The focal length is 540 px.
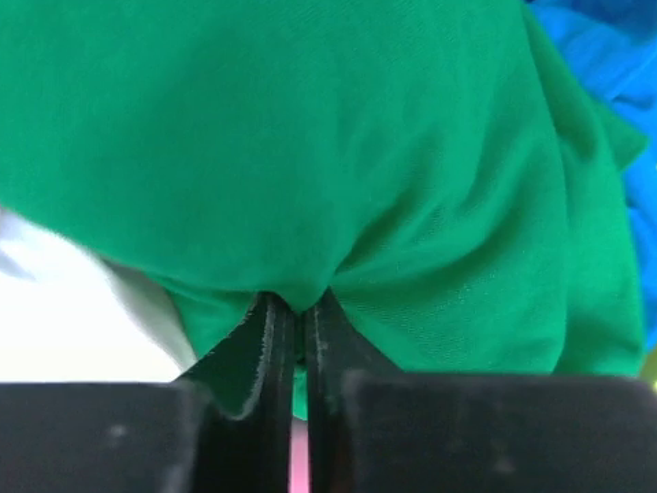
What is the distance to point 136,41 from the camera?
0.107 m

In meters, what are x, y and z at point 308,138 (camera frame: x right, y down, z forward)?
(-0.004, -0.024, 0.117)

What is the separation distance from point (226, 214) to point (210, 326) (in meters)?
0.045

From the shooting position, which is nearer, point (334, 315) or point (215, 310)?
point (334, 315)

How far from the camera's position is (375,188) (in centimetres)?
12.5

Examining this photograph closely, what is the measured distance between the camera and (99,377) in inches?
5.96

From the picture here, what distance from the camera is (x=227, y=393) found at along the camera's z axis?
73 mm

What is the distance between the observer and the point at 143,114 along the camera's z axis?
11.1 centimetres

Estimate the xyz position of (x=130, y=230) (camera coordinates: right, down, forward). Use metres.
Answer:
(-0.044, -0.004, 0.118)

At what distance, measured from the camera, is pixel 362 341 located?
0.098 m

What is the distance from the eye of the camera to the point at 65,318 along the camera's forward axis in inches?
5.45

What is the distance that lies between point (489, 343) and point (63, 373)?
0.395ft

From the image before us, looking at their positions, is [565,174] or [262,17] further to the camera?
[565,174]

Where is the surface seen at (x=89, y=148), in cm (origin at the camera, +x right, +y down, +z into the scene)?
(-5.0, -2.1, 11.0)

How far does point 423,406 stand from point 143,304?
122mm

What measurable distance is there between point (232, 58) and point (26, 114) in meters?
0.043

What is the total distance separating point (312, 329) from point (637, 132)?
115 millimetres

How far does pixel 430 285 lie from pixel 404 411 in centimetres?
10.8

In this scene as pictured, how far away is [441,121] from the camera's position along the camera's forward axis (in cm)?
12.2

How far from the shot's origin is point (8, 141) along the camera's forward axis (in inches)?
4.14
